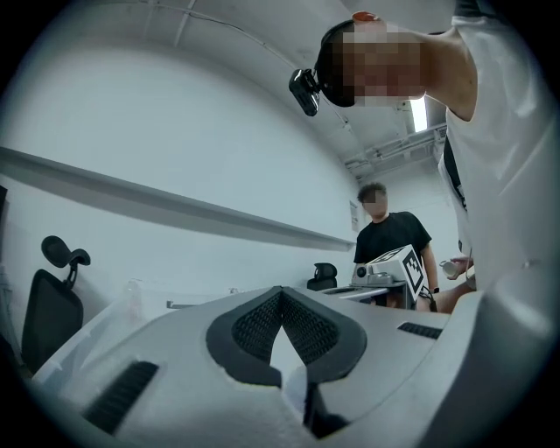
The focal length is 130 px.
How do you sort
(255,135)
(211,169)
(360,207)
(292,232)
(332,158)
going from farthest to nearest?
(360,207) → (332,158) → (292,232) → (255,135) → (211,169)

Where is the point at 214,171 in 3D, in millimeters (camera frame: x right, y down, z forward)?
(-400, -327, 751)

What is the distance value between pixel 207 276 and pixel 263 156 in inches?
38.85

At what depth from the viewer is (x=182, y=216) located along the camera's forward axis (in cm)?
72.1

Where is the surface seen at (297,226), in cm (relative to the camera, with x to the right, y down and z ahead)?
(15.4, 2.4, 112.6)

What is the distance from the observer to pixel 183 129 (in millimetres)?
633

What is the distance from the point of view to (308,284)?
3.612 ft

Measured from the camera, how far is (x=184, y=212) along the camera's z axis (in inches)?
28.76

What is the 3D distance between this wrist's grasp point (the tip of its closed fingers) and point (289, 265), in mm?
1136

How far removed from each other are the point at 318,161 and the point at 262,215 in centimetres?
115.9

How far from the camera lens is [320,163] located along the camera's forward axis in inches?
62.27

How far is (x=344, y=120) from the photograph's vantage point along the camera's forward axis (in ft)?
4.311

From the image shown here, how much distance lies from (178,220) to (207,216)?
191mm

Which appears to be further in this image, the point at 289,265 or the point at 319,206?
the point at 319,206

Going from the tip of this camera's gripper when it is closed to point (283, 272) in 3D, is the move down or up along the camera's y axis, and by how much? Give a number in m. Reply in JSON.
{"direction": "down", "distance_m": 0.386}

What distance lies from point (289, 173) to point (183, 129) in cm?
90.0

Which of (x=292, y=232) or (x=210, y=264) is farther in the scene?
(x=292, y=232)

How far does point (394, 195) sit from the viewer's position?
193.8cm

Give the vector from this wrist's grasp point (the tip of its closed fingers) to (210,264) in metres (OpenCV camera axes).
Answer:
(-0.454, 0.216, 0.679)

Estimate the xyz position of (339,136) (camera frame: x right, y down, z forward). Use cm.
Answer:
(92.6, -131.9, 171.2)

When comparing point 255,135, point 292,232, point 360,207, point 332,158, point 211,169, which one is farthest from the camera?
point 360,207

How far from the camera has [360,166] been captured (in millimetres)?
2114

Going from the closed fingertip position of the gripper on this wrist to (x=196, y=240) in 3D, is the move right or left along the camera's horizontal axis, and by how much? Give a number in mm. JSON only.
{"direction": "left", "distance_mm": 529}

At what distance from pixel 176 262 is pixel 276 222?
74.2 centimetres

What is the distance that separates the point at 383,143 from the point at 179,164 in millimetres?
2570

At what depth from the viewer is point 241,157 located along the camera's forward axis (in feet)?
2.911

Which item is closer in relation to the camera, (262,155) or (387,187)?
(262,155)
